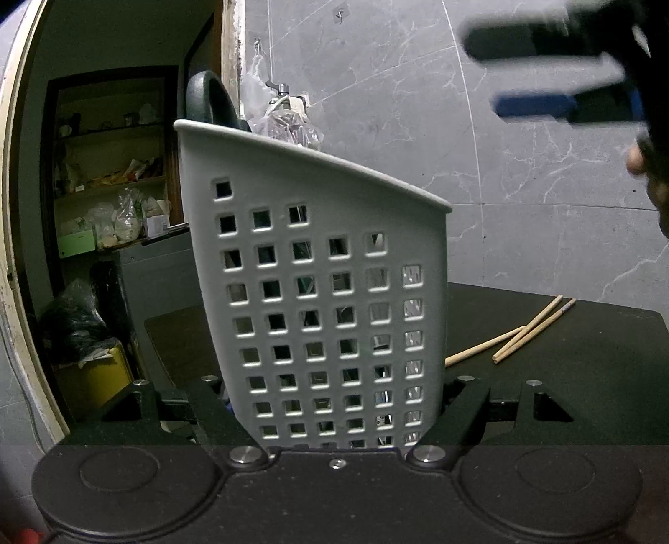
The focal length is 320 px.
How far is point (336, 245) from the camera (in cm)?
8.7
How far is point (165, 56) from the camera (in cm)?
142.7
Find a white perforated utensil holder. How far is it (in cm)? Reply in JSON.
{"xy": [321, 255], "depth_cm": 8.6}
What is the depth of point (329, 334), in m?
0.092
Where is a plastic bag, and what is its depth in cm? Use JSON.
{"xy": [256, 95], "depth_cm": 72.8}
